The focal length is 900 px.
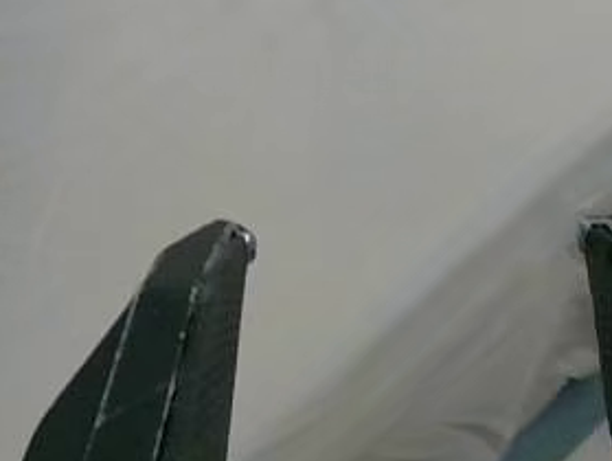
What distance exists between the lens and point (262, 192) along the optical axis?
547 mm

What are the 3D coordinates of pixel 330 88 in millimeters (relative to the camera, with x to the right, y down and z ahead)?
(16, -93, 586)

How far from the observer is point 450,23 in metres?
0.60

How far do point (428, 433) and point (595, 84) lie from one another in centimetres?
24.2

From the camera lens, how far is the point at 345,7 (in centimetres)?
62.9

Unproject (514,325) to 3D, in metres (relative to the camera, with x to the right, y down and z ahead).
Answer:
(0.129, 0.059, 0.560)

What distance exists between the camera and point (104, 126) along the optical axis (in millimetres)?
601

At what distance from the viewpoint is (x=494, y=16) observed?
1.975ft

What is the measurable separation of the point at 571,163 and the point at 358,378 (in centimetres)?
18.4

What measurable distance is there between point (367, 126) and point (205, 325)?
48.1 centimetres

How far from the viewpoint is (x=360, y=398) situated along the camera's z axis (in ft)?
1.63

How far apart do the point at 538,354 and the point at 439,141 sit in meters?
0.17

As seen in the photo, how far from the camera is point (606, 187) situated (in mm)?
553

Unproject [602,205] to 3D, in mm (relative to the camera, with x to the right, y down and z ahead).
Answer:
(185, -16, 556)

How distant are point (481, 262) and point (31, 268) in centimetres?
26.4

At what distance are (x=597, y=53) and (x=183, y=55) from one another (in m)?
0.28

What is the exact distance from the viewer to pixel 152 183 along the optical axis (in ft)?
1.85

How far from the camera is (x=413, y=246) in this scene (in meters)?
0.51
